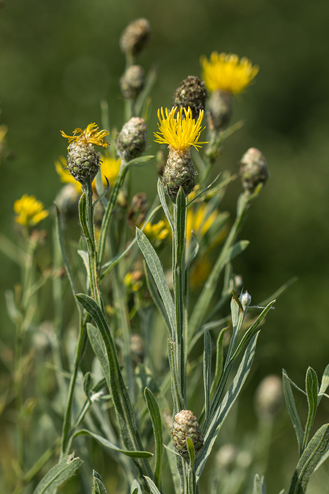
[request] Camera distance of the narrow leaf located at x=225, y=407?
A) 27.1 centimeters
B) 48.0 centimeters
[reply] A)
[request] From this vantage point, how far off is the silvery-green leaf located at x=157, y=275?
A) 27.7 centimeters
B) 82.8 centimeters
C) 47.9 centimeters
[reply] A)
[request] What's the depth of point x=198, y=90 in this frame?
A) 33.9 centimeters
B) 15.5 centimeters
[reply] A)
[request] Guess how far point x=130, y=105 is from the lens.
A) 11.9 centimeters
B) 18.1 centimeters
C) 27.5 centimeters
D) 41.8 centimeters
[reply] D)
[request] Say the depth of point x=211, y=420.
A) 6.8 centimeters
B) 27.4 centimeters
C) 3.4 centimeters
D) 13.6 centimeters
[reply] B)
